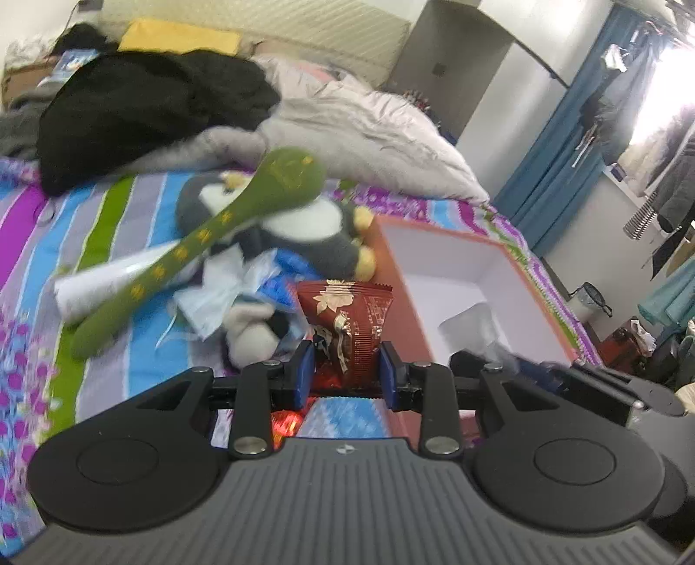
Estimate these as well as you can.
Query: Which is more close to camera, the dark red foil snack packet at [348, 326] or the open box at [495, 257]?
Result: the dark red foil snack packet
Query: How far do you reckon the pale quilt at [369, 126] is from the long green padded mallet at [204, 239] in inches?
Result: ~31.4 inches
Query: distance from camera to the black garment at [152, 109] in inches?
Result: ~17.8 inches
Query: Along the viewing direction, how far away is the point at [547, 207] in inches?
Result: ~80.1 inches
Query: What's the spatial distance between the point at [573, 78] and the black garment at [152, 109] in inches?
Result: ~101.6 inches
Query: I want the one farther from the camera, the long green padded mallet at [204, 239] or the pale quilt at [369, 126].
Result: the pale quilt
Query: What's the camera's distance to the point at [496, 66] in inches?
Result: ~59.7 inches
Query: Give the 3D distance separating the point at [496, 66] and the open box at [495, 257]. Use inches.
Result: ~63.5 inches
